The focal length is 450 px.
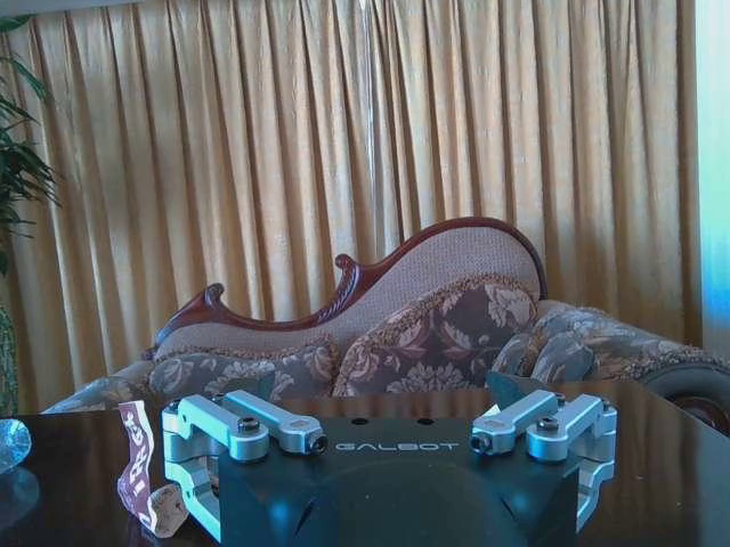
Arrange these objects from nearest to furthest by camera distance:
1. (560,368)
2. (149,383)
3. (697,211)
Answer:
(560,368) < (149,383) < (697,211)

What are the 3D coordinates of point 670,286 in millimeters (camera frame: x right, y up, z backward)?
(1624, -54, -2321)

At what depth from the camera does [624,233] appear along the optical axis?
2.34 m

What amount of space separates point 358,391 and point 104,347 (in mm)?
1716

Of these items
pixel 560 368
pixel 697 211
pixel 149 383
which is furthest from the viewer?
pixel 697 211

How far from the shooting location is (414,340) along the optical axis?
157.7cm

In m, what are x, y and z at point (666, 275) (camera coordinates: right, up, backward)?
(1.609, 0.006, -2.325)

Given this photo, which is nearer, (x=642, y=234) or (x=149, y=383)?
(x=149, y=383)

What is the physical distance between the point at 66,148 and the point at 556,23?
8.754 feet

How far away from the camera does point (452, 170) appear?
2.36 meters

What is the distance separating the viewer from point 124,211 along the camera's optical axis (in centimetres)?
243.3

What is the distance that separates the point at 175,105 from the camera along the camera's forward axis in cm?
236.3

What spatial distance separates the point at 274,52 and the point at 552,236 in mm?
1748

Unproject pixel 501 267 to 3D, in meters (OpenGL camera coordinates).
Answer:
(0.549, 0.036, -1.738)

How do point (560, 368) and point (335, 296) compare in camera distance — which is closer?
point (560, 368)

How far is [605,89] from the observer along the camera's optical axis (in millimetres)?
2277

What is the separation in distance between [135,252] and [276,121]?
1064 mm

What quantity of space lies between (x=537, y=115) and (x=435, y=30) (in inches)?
27.25

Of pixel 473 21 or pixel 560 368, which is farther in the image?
pixel 473 21

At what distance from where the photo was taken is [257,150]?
2.36 metres

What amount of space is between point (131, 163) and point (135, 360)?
109.6cm

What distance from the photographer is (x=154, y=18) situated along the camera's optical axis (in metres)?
2.32

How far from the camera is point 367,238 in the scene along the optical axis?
93.21 inches
